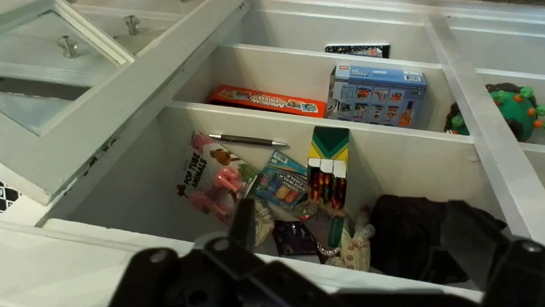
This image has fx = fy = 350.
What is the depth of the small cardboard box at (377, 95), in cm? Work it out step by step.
True span ≈ 19.9 cm
Endpoints: (329, 90), (422, 101)
Apparent span = √((422 − 329)² + (101 − 90)²) = 94 px
Distance = focal length × true span / apparent span = 350 × 19.9 / 94 = 74.1 cm
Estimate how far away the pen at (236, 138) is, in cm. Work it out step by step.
True span ≈ 13.7 cm
Endpoints: (209, 136), (286, 144)
Apparent span = √((286 − 209)² + (144 − 136)²) = 77 px
Distance = focal length × true span / apparent span = 350 × 13.7 / 77 = 62.3 cm
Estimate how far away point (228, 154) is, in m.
0.62
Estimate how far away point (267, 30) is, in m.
1.05
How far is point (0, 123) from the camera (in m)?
0.35
